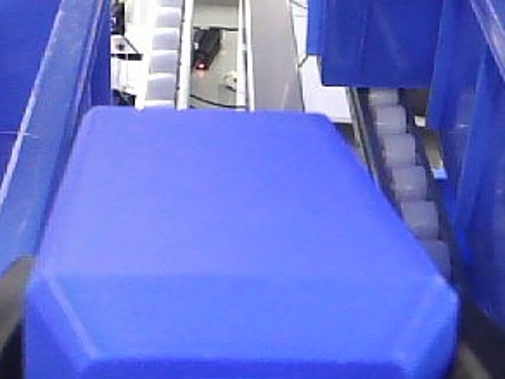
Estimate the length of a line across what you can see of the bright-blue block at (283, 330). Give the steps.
True size ≈ 4.3 cm
Endpoints: (26, 330), (453, 330)
Apparent size = 453 - 26 = 427 px
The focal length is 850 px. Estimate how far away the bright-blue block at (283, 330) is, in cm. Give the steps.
Depth = focal length * true size / apparent size = 850 * 4.3 / 427 = 8.6 cm
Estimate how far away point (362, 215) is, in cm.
11.2
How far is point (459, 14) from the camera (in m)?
0.528
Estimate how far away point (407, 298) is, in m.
0.089
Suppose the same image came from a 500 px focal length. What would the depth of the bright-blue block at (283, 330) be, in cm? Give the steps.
Depth = focal length * true size / apparent size = 500 * 4.3 / 427 = 5.0 cm
